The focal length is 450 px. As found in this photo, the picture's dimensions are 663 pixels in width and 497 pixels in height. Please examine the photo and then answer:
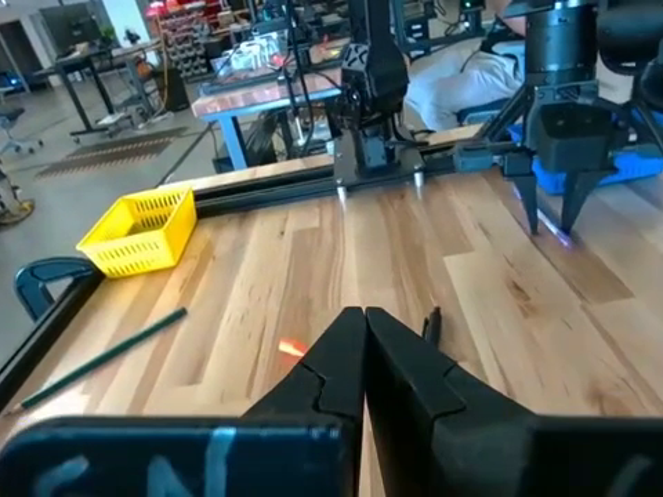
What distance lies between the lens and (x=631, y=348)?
0.31 metres

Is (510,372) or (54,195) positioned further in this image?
(54,195)

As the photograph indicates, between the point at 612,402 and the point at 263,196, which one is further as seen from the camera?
the point at 263,196

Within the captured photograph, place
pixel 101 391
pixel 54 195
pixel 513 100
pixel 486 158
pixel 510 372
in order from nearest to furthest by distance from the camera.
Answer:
1. pixel 510 372
2. pixel 101 391
3. pixel 486 158
4. pixel 513 100
5. pixel 54 195

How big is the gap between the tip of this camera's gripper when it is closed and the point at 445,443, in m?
0.06

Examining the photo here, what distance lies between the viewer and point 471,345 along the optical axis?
13.60 inches

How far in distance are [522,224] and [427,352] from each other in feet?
1.45

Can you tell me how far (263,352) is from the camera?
0.39 metres

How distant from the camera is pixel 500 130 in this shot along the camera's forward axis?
59.2 cm

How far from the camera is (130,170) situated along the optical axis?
3955 mm

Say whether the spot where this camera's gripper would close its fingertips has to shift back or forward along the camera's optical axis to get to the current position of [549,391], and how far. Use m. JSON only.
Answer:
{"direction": "forward", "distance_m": 0.188}

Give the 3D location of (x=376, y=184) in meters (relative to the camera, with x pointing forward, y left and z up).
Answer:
(0.622, -0.062, 0.089)

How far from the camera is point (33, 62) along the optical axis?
453.2 cm

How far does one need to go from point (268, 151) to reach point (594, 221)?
1842mm

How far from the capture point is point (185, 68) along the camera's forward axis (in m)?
4.95

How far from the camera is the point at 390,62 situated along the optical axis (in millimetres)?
566

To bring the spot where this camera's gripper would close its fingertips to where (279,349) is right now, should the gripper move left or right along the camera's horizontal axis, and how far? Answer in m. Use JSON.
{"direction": "left", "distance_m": 0.054}

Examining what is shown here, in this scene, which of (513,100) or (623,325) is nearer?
(623,325)

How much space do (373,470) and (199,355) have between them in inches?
7.70

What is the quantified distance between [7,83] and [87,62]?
2.636ft

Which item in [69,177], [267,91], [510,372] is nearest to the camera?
[510,372]

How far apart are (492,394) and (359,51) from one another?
0.56 metres

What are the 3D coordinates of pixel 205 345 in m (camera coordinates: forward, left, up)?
(0.410, 0.116, -0.090)

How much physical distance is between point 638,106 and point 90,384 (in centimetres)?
52.7

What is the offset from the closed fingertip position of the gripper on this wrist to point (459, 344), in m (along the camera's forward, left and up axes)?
(0.240, -0.090, -0.055)

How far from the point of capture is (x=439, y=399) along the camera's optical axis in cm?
6.2

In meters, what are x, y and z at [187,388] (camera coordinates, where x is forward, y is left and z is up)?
(0.367, 0.119, -0.116)
